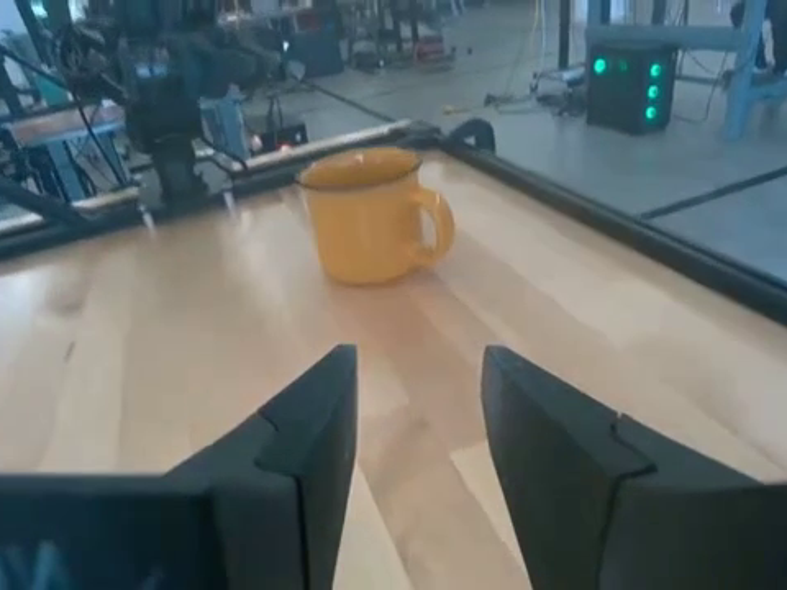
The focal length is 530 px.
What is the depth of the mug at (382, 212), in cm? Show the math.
Physical span ≈ 11.1 cm
Opposite edges: (313, 231), (441, 197)
Apparent span = √((441 - 313)² + (231 - 197)²) = 132 px
Distance = focal length × physical span / apparent span = 530 × 11.1 / 132 = 44.6 cm
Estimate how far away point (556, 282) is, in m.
0.430
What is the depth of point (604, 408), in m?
0.079
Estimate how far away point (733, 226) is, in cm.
224.4
